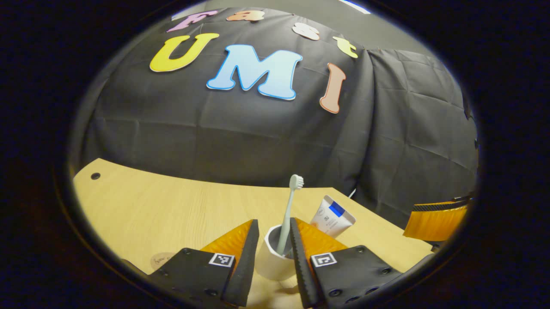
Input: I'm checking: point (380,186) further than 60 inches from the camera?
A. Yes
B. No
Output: B. No
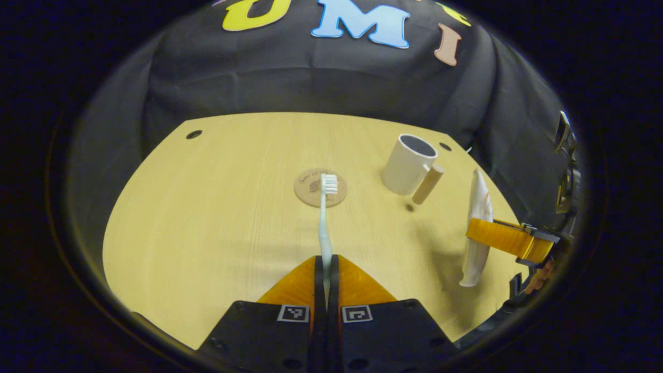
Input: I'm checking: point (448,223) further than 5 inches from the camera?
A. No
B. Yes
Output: B. Yes
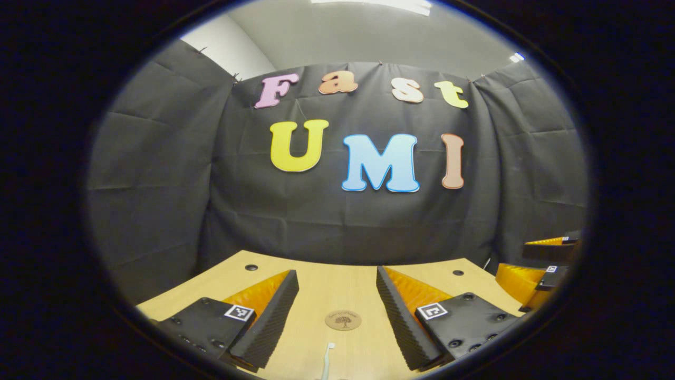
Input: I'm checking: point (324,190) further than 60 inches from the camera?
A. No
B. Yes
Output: A. No
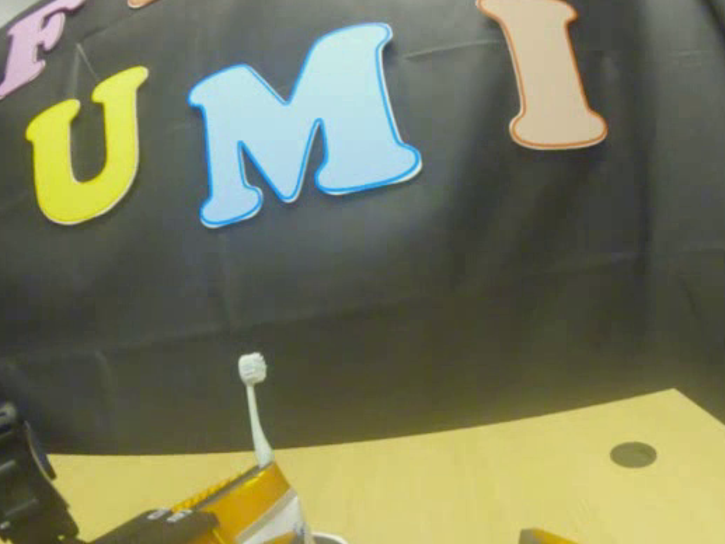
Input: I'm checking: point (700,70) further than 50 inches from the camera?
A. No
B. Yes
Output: A. No
